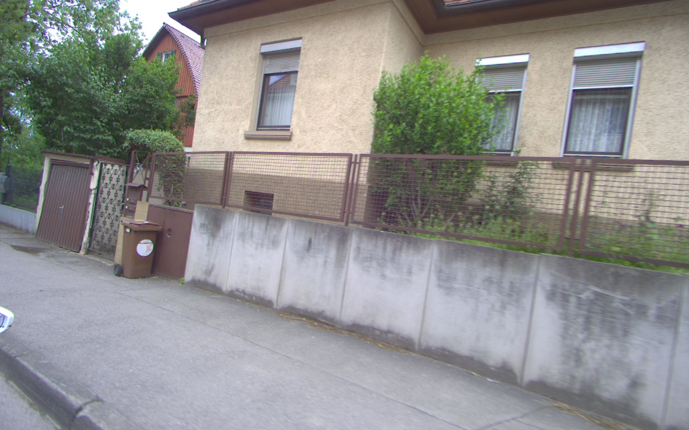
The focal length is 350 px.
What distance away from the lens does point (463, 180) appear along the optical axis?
4982mm

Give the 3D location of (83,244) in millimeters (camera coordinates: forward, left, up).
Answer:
(7666, 5678, -425)

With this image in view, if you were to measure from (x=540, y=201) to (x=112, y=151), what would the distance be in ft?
34.5

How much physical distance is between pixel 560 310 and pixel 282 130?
5415 millimetres

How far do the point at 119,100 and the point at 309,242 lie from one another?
28.3ft

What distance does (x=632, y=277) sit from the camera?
2.93 m

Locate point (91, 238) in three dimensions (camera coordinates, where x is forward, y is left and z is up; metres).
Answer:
(7.54, 5.43, -0.28)

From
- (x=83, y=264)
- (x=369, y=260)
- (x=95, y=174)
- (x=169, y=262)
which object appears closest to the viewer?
(x=369, y=260)

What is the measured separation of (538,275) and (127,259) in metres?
5.96

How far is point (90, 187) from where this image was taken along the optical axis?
765cm

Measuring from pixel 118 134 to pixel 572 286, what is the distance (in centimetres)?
1129

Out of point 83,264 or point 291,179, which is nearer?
point 291,179

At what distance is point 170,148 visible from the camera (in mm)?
6913

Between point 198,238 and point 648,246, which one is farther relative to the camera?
point 198,238

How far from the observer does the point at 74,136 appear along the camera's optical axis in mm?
9106

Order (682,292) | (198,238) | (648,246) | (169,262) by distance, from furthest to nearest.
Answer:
1. (169,262)
2. (198,238)
3. (648,246)
4. (682,292)

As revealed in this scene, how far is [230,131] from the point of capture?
7.34 metres

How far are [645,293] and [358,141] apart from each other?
4102 millimetres

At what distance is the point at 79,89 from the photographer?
8971 mm

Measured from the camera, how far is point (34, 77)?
8138 mm

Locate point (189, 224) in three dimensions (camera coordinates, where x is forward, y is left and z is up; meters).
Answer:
(5.79, 2.56, 0.01)

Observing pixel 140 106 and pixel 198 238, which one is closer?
pixel 198 238

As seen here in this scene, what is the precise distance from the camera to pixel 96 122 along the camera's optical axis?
9242mm
